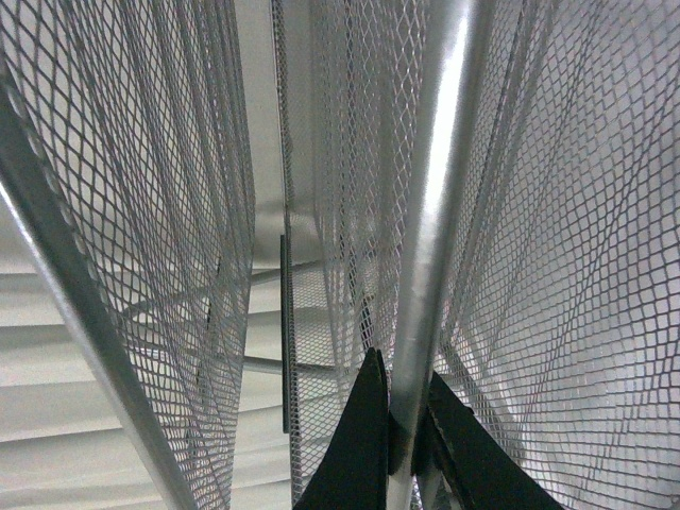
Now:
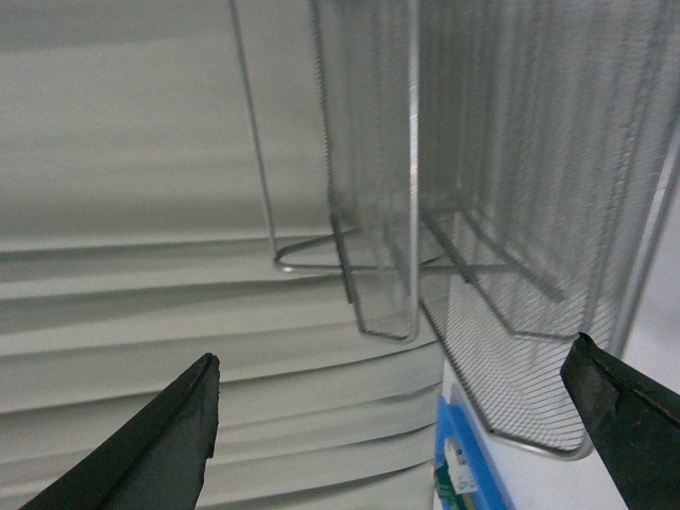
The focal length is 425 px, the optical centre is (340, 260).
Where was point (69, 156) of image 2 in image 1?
out of view
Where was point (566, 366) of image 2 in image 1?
on the gripper
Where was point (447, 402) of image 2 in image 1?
hidden
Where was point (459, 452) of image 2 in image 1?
out of view
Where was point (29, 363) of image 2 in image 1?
out of view
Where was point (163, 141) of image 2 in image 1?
out of view
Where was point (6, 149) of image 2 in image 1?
out of view
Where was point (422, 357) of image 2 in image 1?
hidden
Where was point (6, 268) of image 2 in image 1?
out of view
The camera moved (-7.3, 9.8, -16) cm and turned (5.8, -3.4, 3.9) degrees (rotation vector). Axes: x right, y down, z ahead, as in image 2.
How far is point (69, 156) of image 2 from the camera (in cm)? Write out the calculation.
Match in image 1: out of view, so can't triangulate
Estimated depth ≈ 50.1 cm
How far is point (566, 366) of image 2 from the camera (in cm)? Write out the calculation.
Match in image 1: it moves with the camera, so can't triangulate
Estimated depth ≈ 9.9 cm
